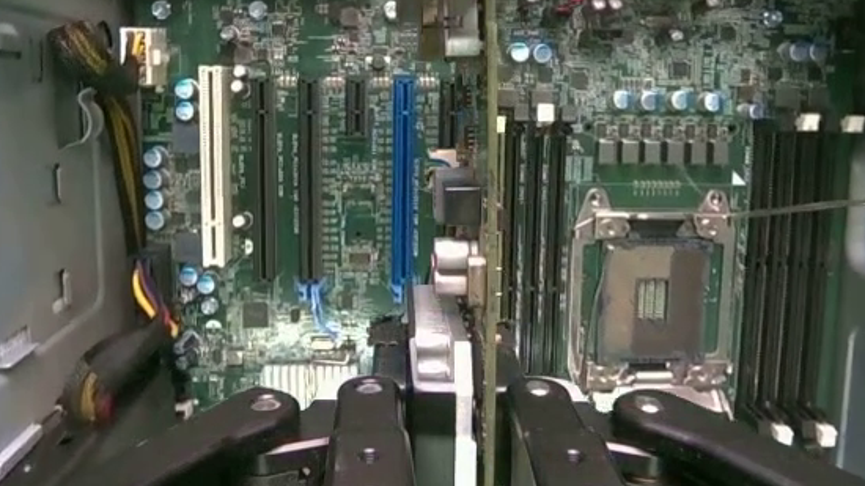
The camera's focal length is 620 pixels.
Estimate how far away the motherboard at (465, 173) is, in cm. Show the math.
True size ≈ 27.3 cm
Opposite edges: (143, 179), (756, 168)
Size in the image = sqrt((756 - 143)^2 + (179 - 168)^2) = 613 px
Depth = focal length * true size / size in the image = 620 * 27.3 / 613 = 27.6 cm
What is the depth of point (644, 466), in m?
0.094
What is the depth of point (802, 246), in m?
0.283
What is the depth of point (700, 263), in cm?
28.1
